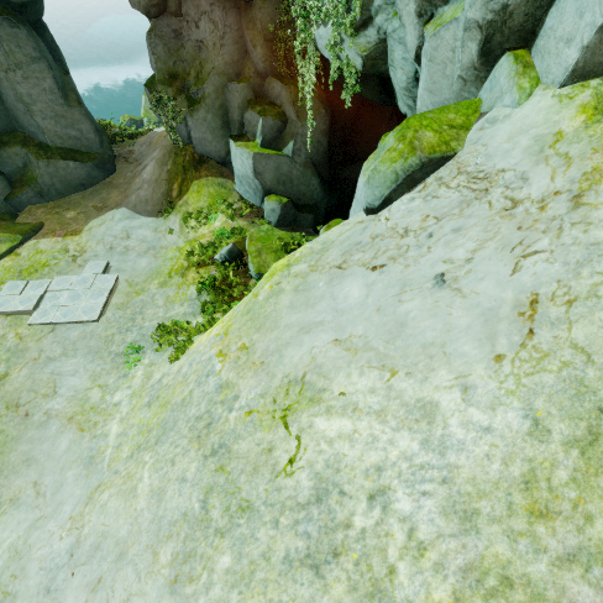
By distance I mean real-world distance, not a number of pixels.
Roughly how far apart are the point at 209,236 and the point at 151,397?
305 inches

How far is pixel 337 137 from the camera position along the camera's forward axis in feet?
54.9

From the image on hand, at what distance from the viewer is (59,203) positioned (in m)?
20.1

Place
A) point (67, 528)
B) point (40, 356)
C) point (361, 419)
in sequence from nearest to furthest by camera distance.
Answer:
point (361, 419) → point (67, 528) → point (40, 356)

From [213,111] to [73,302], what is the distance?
9.14 metres

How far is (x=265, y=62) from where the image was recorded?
588 inches

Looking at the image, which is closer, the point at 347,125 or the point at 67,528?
the point at 67,528

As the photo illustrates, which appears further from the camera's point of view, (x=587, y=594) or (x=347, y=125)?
(x=347, y=125)

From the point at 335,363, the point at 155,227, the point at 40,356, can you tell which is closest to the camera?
the point at 335,363

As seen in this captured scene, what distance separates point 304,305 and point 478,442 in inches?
158

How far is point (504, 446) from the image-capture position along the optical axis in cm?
414

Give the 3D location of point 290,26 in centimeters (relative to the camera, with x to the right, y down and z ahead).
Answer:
(-31, -967, 1448)

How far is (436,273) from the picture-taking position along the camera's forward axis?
18.9 ft

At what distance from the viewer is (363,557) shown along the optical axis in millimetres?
4484

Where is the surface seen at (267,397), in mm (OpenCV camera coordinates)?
(-541, 1598, 6537)

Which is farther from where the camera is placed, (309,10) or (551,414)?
(309,10)

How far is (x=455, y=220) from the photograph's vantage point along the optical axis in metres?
6.22

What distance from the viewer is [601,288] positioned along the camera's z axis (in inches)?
168

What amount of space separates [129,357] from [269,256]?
5.66 metres

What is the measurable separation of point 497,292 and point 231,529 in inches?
197

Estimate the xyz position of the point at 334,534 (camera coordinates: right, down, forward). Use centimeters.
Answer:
(42, 292, 480)

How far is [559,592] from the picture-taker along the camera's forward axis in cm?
347

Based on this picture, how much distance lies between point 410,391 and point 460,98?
20.5 ft
